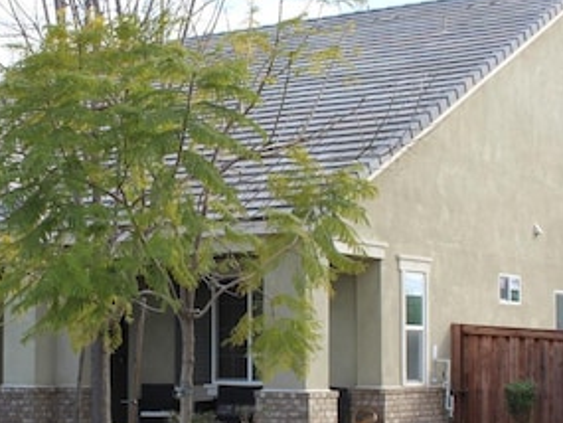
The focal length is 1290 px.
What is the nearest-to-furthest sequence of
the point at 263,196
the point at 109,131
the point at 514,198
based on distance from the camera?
the point at 109,131
the point at 263,196
the point at 514,198

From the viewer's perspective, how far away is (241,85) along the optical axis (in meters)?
9.58

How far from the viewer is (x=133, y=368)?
16.9 metres

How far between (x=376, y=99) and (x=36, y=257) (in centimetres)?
1129

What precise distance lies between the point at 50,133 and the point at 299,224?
205cm

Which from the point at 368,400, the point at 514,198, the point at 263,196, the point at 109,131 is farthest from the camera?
the point at 514,198

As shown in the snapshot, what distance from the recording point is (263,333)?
9.92 metres

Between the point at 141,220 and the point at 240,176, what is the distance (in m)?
6.00

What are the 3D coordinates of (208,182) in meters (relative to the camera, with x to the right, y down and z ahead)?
(-0.53, -0.21, 9.31)

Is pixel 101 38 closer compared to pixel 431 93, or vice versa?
pixel 101 38

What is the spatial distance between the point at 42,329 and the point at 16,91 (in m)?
1.80

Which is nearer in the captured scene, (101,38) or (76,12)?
(101,38)

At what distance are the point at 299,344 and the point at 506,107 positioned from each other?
13591 millimetres

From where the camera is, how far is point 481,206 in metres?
21.8

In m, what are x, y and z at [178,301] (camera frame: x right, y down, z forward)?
(-0.80, 0.70, 10.03)

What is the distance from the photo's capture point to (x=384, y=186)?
61.8 ft

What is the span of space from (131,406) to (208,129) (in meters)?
7.72

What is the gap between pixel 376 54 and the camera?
2256 centimetres

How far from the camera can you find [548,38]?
79.5 feet

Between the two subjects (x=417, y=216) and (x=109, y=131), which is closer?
(x=109, y=131)

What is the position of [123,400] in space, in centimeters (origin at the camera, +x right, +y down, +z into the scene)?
(-254, 304, 2052)

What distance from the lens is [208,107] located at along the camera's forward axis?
9.63 meters

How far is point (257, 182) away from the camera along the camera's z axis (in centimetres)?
1396
